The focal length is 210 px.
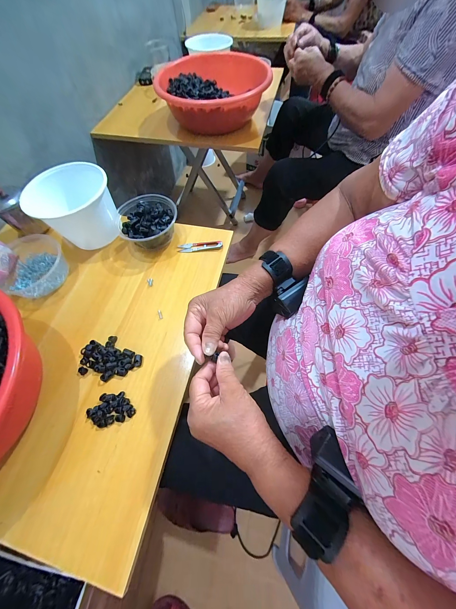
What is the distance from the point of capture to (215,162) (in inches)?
56.15

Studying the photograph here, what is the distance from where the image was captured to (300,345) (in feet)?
0.86

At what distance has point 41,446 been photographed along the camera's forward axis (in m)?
0.33

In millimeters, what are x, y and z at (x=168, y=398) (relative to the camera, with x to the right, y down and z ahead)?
(-98, 155, 349)

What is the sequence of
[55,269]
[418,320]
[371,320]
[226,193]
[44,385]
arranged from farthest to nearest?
1. [226,193]
2. [55,269]
3. [44,385]
4. [371,320]
5. [418,320]

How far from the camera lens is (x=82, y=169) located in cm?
45.2

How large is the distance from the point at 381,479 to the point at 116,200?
104.1 centimetres

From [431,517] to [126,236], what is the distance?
53.1cm

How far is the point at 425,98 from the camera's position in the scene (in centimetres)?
55.7

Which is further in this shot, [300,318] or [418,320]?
[300,318]

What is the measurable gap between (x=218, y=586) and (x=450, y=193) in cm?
99.1

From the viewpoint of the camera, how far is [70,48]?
705 mm

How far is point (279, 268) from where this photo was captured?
0.30m

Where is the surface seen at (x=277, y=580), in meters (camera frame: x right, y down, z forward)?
(0.137, 0.768, 0.589)

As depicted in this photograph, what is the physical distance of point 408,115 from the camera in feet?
1.95

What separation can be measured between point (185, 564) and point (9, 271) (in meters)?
0.91

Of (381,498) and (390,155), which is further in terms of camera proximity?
(390,155)

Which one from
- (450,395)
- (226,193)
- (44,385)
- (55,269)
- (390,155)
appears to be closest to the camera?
(450,395)

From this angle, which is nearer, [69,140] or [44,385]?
[44,385]

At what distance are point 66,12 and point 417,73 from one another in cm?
98.9

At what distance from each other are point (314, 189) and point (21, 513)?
3.339ft

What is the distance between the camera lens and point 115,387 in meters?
0.36

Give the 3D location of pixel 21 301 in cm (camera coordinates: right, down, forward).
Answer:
(-43.1, -0.5, 44.2)
